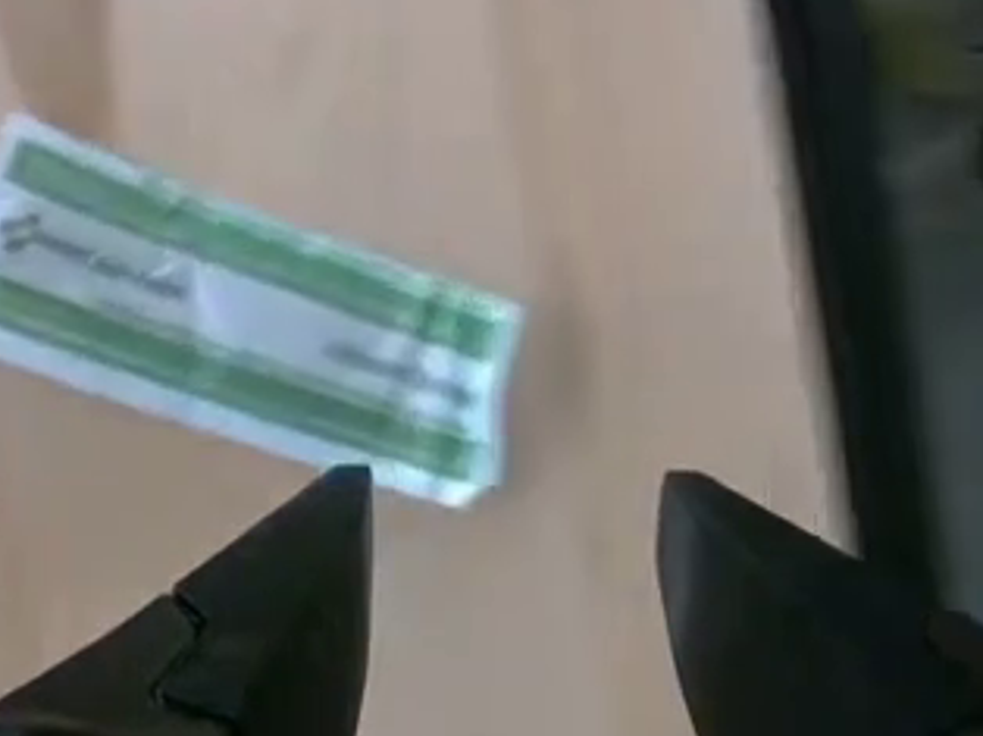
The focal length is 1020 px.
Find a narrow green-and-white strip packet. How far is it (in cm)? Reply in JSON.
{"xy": [129, 286], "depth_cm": 15.3}
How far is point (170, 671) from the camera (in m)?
0.06
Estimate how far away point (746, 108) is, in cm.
18.6
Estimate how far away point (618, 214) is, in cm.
17.8
